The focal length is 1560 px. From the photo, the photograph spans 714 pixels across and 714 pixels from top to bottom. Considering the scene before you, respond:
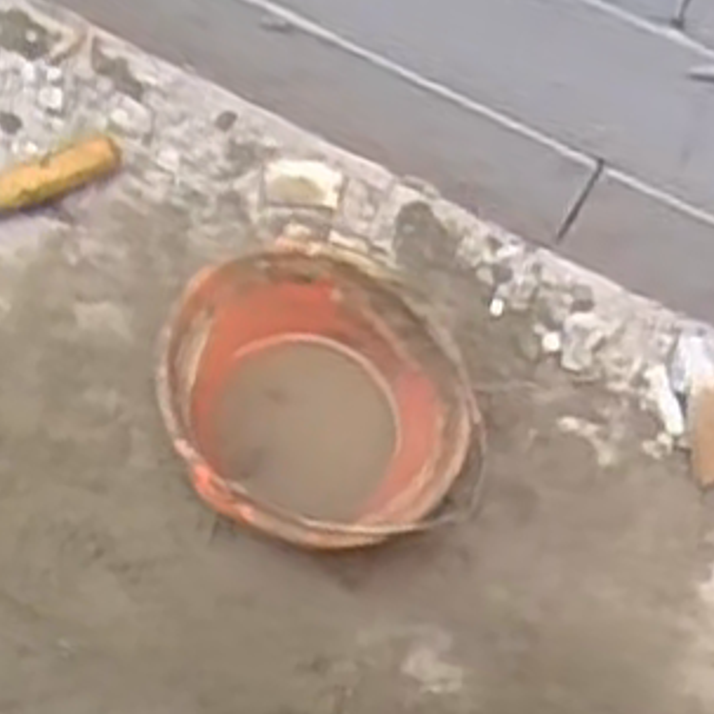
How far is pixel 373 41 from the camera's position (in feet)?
4.07

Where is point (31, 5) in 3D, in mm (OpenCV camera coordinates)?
(-296, -317, 1442)

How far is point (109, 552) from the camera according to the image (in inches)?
52.58

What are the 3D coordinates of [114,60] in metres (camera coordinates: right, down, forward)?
(-0.221, -0.268, 1.446)

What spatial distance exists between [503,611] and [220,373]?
323 mm

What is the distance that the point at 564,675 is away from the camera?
134.6cm

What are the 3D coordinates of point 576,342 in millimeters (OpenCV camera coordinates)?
(190, -10, 1410)

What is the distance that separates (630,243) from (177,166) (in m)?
0.41

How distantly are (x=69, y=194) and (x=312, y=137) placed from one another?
228mm

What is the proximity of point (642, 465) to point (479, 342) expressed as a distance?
0.580 ft

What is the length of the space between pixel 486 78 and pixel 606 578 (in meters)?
0.44

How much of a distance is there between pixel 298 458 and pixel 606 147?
14.92 inches

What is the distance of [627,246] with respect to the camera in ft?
4.41

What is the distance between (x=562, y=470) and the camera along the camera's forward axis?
1389mm

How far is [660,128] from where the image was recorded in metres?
1.17

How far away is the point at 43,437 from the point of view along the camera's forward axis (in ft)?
4.45

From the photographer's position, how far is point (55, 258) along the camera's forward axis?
1.39 metres

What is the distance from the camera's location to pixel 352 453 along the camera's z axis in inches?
54.78
